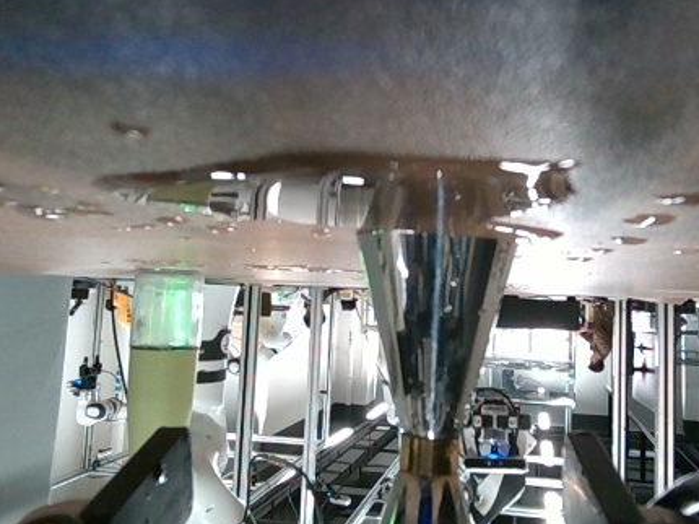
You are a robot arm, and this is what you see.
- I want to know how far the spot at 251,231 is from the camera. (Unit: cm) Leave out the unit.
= 17.1
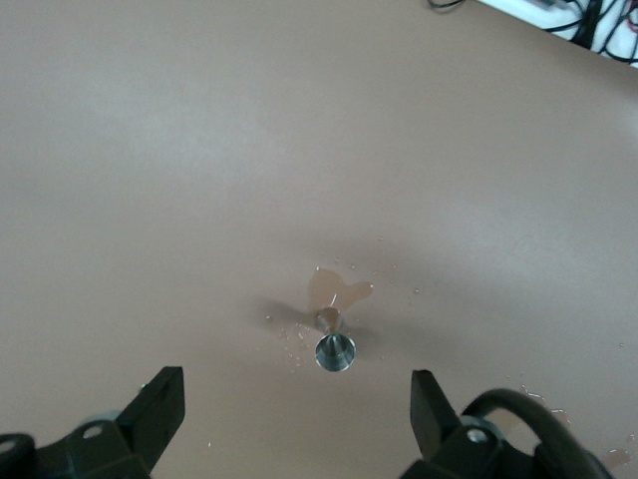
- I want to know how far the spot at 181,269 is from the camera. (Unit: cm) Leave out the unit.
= 54.7
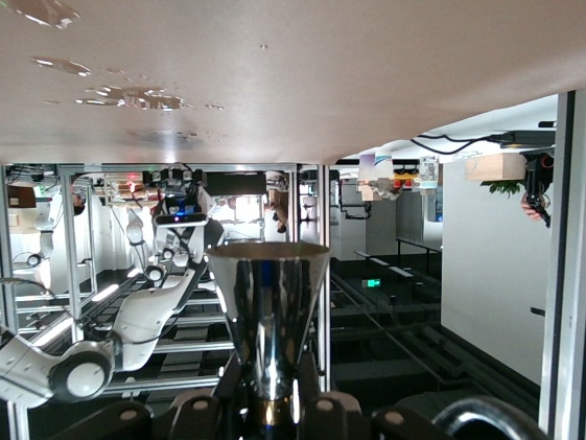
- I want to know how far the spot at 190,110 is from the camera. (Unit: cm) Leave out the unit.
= 58.9
